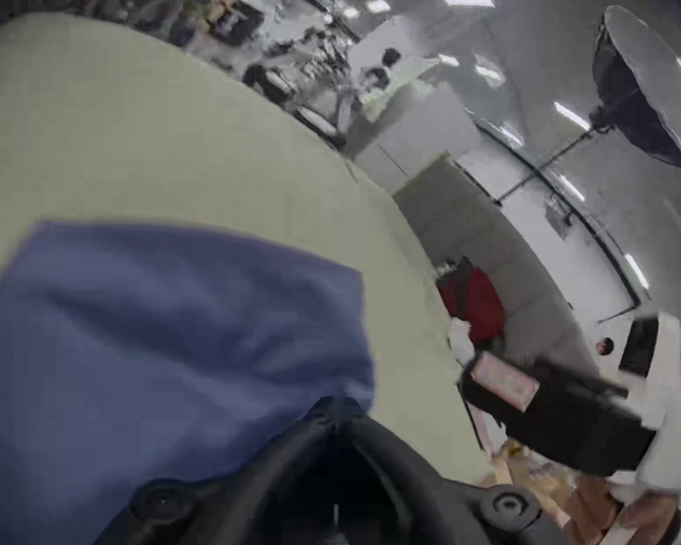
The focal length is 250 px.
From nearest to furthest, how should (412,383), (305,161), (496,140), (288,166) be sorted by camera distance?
1. (412,383)
2. (288,166)
3. (305,161)
4. (496,140)

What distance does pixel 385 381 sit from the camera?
26.3 centimetres

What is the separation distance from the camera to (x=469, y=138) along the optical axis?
2805 millimetres

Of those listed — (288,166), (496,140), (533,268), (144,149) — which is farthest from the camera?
(496,140)

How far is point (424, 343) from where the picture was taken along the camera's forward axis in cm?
41.4

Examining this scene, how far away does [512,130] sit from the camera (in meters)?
6.11

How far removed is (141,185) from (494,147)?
27.449ft

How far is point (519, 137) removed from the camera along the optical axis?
5993 millimetres

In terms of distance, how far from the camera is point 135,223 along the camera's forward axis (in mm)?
146

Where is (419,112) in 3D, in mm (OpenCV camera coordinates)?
(933, -1941, 2544)

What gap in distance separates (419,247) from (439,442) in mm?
717

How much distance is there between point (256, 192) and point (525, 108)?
8694 millimetres

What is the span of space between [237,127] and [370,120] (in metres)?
3.22

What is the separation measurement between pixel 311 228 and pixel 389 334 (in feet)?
0.61

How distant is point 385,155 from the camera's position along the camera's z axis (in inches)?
116.14

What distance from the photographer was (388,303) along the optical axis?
1.300 feet

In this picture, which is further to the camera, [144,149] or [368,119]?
[368,119]

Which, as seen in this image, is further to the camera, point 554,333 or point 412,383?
point 554,333

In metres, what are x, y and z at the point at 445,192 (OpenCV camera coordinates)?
(0.449, -0.351, 0.991)

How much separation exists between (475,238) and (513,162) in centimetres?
683.4

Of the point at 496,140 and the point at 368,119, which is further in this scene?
the point at 496,140

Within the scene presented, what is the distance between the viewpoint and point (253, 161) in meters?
0.35

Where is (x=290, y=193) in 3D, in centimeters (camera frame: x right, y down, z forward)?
(-7.6, -12.4, 37.4)
